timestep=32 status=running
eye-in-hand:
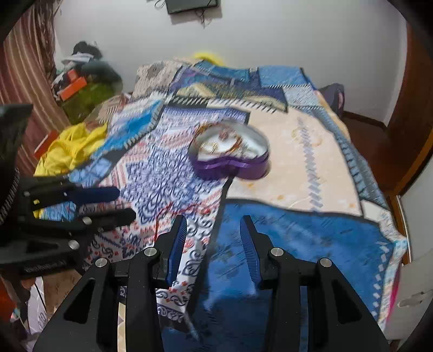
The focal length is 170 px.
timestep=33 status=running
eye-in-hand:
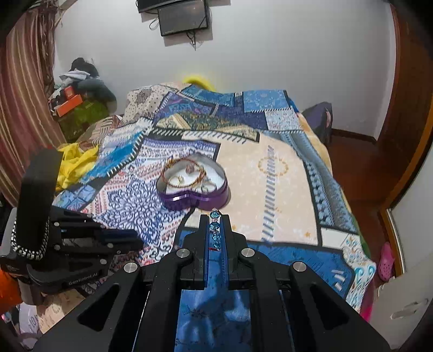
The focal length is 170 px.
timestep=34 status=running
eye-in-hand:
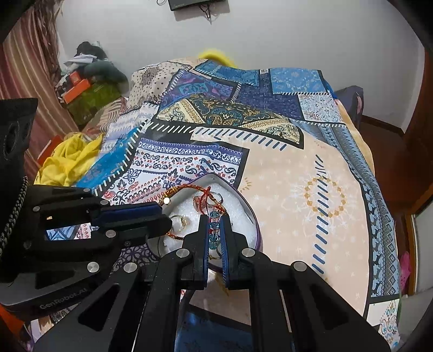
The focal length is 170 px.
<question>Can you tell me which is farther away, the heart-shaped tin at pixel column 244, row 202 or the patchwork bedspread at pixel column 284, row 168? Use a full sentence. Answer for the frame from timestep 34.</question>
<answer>Of the heart-shaped tin at pixel column 244, row 202 and the patchwork bedspread at pixel column 284, row 168, the camera is farther from the patchwork bedspread.</answer>
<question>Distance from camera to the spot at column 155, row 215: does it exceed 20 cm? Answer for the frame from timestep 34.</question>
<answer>no</answer>
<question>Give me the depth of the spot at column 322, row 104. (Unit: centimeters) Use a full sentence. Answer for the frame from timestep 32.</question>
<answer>The spot at column 322, row 104 lies at roughly 44.5 cm from the camera.</answer>
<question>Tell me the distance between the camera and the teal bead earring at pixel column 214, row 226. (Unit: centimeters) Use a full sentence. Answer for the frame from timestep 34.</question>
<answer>The teal bead earring at pixel column 214, row 226 is at a depth of 14.8 cm.</answer>
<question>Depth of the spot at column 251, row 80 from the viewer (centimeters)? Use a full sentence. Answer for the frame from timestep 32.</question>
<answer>Along the camera's viewing axis, the spot at column 251, row 80 is 61.3 cm out.</answer>
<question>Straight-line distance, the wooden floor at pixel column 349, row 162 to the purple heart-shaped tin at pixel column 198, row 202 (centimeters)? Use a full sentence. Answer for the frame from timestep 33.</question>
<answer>The wooden floor at pixel column 349, row 162 and the purple heart-shaped tin at pixel column 198, row 202 sit about 154.4 cm from each other.</answer>
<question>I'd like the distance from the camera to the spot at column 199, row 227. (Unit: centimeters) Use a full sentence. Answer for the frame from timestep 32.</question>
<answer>In camera coordinates, the spot at column 199, row 227 has a depth of 16.5 cm.</answer>
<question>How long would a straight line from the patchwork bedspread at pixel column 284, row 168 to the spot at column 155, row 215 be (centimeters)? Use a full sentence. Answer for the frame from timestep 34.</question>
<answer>Measured point to point, the patchwork bedspread at pixel column 284, row 168 and the spot at column 155, row 215 are 15.7 cm apart.</answer>
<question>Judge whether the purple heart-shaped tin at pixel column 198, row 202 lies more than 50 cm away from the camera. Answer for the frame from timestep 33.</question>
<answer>no</answer>
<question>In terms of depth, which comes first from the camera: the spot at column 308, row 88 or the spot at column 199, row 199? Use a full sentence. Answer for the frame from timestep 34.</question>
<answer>From the camera's viewpoint, the closer of the spot at column 308, row 88 and the spot at column 199, row 199 is the spot at column 199, row 199.</answer>
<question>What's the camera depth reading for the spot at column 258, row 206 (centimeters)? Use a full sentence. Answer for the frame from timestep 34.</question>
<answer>The camera's distance to the spot at column 258, row 206 comes out to 17.2 cm.</answer>
